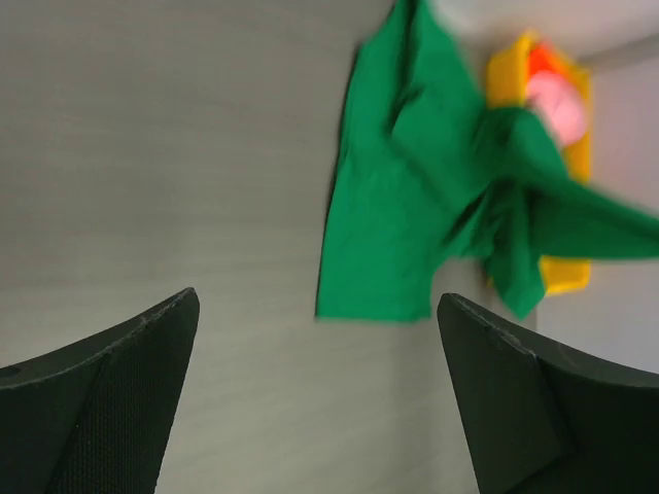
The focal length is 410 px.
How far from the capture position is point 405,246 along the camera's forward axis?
518mm

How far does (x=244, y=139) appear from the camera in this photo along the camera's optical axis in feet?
1.25

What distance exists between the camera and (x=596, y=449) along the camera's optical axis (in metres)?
0.07

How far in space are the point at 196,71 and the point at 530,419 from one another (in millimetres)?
366

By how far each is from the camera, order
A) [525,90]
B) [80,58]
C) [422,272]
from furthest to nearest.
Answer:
[525,90] → [422,272] → [80,58]

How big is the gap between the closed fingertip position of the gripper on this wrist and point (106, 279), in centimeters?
22.6

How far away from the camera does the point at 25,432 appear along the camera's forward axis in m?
0.06

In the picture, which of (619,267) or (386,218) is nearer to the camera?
(386,218)

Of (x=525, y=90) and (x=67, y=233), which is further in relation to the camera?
(x=525, y=90)

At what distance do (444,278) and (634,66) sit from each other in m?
0.49

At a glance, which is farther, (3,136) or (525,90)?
(525,90)

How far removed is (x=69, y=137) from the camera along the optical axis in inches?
11.42

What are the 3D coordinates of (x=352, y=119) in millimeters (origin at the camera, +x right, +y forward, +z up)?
(25, 464, 149)

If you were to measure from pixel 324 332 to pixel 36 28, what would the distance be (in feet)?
1.15

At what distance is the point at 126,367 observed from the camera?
0.307 ft

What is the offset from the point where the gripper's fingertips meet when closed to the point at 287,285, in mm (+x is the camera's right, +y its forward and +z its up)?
(-39, 257, -18)

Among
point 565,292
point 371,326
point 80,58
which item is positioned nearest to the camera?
point 80,58

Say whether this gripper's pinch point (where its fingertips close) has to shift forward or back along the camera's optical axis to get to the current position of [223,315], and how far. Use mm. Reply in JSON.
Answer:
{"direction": "forward", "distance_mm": 213}

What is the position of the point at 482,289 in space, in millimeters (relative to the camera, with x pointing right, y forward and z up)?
(240, 636, -64)

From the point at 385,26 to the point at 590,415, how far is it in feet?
1.70

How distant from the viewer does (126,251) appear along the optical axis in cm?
31.2

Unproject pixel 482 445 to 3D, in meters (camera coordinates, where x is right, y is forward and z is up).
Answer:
(0.042, 0.110, -0.054)

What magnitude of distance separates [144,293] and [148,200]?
2.96 inches

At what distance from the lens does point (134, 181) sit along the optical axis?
12.50 inches

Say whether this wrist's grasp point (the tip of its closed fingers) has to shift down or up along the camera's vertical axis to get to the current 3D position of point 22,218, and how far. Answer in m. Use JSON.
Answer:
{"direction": "up", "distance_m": 0.039}

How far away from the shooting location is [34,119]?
10.91 inches

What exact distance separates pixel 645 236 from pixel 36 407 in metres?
0.53
